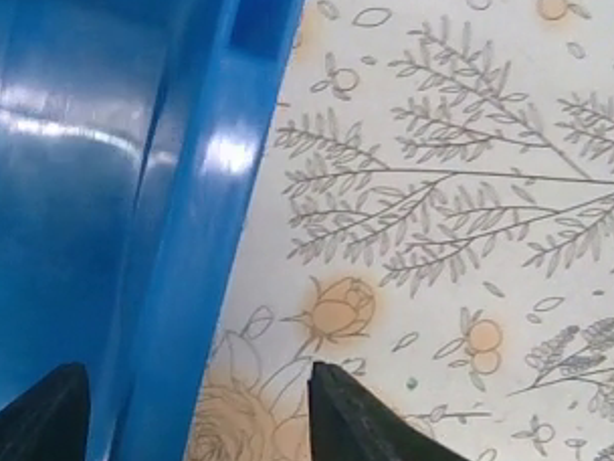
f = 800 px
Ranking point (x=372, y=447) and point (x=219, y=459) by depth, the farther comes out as point (x=219, y=459).
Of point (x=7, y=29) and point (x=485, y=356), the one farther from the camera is point (x=485, y=356).
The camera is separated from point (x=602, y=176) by 249 millimeters.
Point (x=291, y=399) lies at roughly 229 millimeters from the camera.
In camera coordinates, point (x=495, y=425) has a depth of 245 millimeters.
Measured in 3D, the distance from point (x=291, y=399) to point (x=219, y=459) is 27 millimeters.
